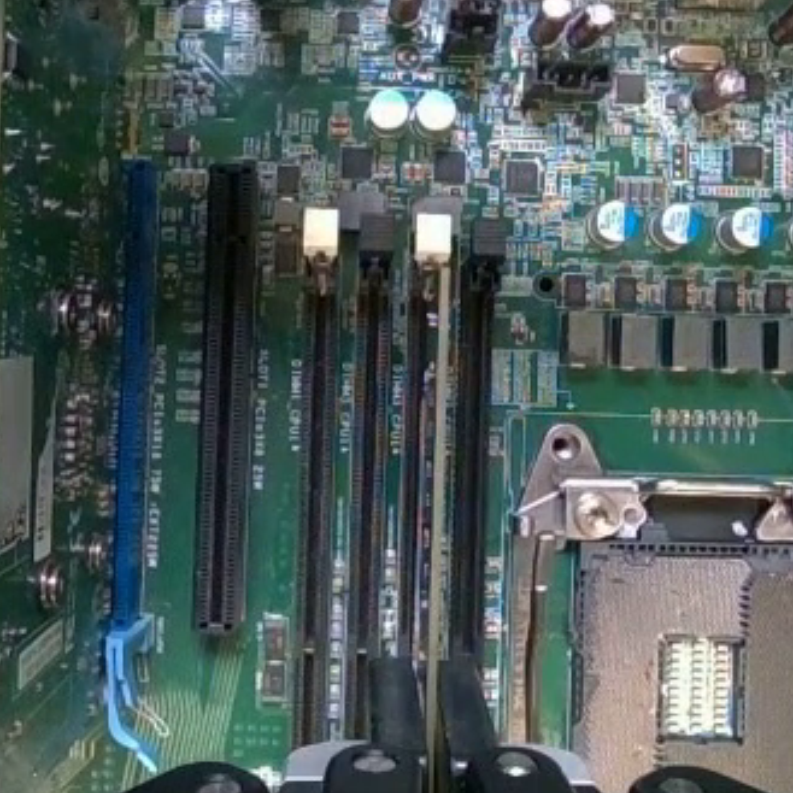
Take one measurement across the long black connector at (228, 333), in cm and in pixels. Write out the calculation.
True size: about 9.1 cm
Endpoints: (218, 633), (235, 165)
Apparent size = sqrt((235 - 218)^2 + (633 - 165)^2) = 468 px
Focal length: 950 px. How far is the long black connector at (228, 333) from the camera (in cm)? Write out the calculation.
Depth = focal length * true size / apparent size = 950 * 9.1 / 468 = 18.5 cm
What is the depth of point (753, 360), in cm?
18.6
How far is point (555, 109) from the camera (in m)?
0.192
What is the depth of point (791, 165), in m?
0.192
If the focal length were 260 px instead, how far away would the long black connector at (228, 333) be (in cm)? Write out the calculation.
Depth = focal length * true size / apparent size = 260 * 9.1 / 468 = 5.1 cm
